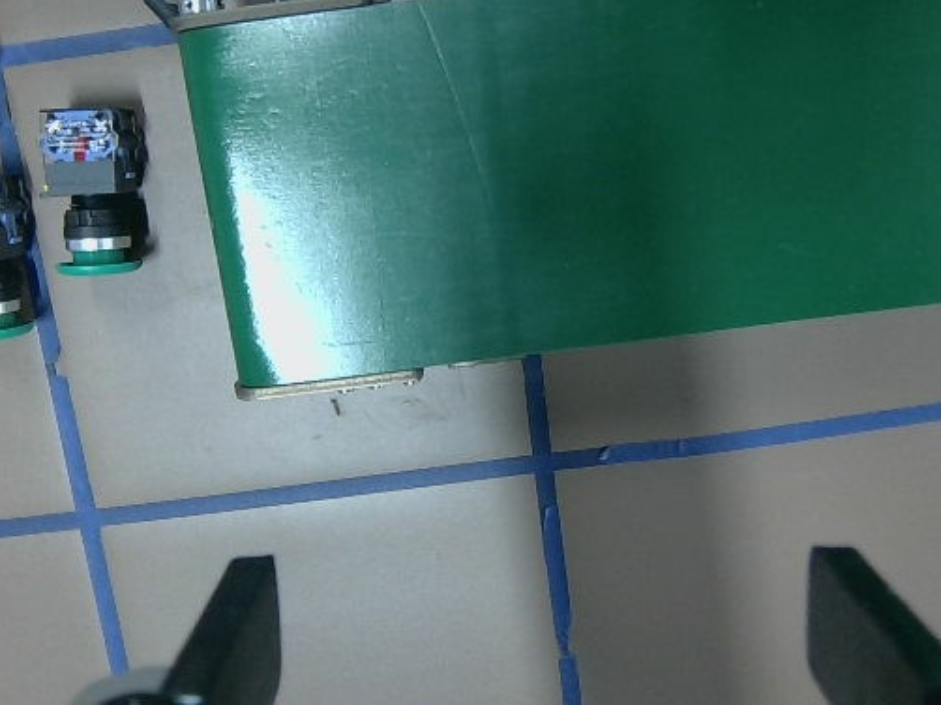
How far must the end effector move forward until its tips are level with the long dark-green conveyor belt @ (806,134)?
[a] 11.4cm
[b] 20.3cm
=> b
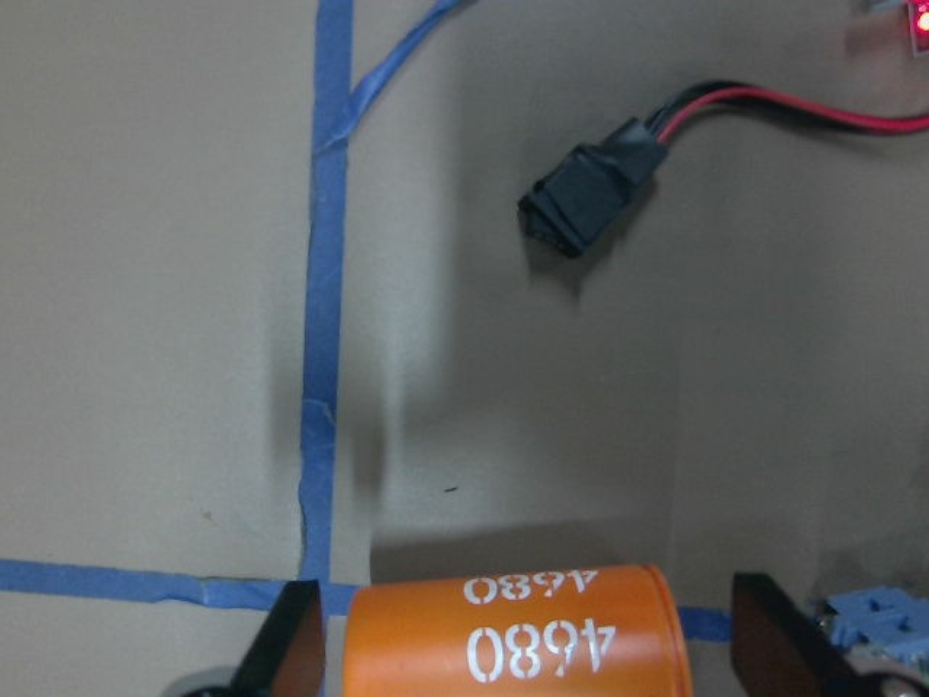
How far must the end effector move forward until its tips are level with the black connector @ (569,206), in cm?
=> 1.8cm
